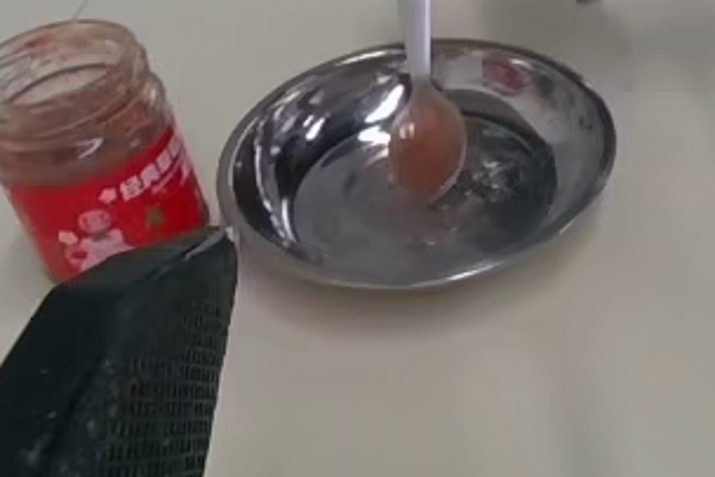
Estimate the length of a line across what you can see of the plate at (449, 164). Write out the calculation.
Actual size ≈ 13.7 cm
Opposite edges: (219, 164), (612, 164)
Apparent size = 612 − 219 = 393 px
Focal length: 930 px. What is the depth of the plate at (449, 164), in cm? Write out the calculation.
Depth = focal length × actual size ÷ apparent size = 930 × 13.7 ÷ 393 = 32.4 cm
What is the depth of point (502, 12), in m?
0.435
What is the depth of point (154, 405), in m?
0.075
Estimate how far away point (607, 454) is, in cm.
25.1
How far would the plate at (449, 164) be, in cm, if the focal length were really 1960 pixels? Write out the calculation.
Depth = focal length × actual size ÷ apparent size = 1960 × 13.7 ÷ 393 = 68.3 cm
